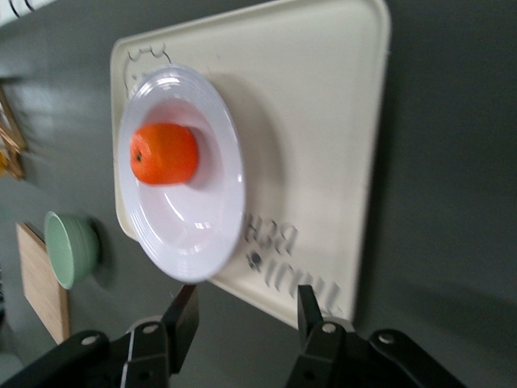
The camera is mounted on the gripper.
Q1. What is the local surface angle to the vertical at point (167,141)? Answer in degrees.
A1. 12 degrees.

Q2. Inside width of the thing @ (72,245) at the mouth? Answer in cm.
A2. 13.1 centimeters.

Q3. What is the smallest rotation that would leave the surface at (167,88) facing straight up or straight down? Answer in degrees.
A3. 17 degrees.

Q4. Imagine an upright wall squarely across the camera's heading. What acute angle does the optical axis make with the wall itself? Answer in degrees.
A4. 41 degrees.

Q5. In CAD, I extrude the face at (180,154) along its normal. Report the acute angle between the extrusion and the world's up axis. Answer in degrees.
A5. 88 degrees.

